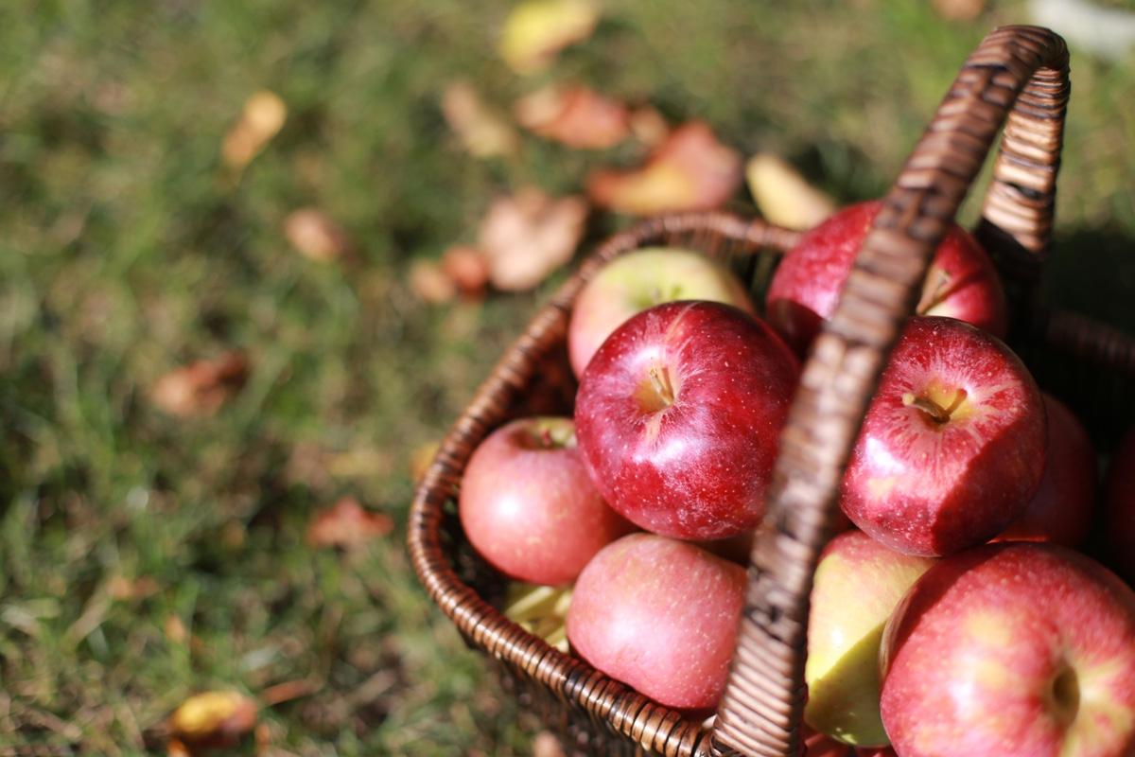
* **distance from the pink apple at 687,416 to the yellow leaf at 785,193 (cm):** 22.2
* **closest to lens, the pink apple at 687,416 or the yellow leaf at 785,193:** pink apple
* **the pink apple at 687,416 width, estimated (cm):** 7.5
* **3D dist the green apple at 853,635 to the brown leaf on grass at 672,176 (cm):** 29.7
